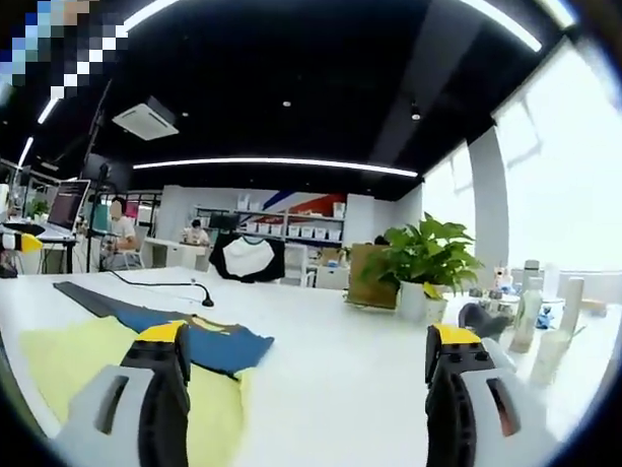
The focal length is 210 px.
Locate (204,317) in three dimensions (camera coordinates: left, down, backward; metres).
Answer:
(0.270, 0.214, -0.467)

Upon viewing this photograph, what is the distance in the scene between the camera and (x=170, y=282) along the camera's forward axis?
0.73m

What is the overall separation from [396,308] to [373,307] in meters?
0.09

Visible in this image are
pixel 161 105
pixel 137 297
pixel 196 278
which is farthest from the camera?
pixel 161 105

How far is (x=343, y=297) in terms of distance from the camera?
94.3 centimetres

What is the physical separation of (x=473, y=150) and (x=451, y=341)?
3178mm

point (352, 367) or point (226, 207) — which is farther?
point (226, 207)

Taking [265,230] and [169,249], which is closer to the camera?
[169,249]

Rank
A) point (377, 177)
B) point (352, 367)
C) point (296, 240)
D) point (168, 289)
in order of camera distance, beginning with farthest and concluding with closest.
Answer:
point (296, 240) → point (377, 177) → point (168, 289) → point (352, 367)

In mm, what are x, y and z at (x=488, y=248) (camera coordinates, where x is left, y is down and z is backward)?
(-2057, 179, -1845)

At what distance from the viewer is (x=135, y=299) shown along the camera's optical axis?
1.411 ft

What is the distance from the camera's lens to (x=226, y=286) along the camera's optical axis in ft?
2.92

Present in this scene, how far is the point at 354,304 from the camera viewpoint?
2.762 feet

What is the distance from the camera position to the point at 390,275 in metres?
0.70

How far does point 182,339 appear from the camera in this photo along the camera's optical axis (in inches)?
3.48

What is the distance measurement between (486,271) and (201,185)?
692.7 cm

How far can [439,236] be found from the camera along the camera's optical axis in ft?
1.89

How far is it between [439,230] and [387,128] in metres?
2.67

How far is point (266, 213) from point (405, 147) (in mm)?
3771

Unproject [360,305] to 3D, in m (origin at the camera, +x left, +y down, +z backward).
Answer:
(-0.203, 0.292, -0.825)

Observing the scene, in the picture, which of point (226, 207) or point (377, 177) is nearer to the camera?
point (377, 177)

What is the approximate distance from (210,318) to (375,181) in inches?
196.05

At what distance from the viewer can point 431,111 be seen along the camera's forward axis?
2027 millimetres
